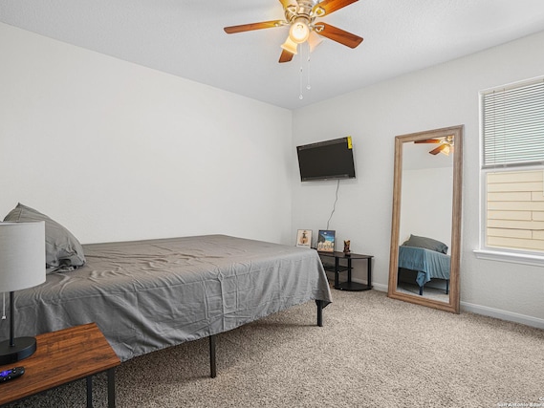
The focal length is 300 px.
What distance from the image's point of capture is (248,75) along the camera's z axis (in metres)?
3.61

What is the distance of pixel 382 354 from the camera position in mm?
2135

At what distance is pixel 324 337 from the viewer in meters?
2.39

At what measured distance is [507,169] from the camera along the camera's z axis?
290cm

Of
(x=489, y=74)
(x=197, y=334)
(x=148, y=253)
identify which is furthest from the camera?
(x=489, y=74)

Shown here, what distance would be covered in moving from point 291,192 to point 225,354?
3.17 meters

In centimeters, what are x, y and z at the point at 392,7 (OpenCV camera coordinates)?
(94, -153, 232)

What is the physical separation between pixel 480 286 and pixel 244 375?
2.52m

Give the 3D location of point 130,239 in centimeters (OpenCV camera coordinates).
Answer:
(-156, 39, 330)

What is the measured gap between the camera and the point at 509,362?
203 cm

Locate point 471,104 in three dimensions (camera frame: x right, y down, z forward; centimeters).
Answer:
(205, -102, 305)

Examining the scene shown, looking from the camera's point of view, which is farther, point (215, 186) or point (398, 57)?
point (215, 186)

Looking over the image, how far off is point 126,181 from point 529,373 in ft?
12.4

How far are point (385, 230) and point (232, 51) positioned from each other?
8.96ft

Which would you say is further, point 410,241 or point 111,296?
point 410,241

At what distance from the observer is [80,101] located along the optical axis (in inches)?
118

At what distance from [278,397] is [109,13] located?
3.07 meters

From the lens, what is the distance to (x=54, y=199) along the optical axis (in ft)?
9.33

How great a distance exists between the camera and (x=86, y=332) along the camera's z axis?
1315 mm

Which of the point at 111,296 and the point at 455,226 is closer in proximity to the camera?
the point at 111,296

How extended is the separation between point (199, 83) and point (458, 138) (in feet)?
10.2

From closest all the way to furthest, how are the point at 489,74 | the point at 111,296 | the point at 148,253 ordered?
the point at 111,296 → the point at 148,253 → the point at 489,74

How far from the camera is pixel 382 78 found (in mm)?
3685
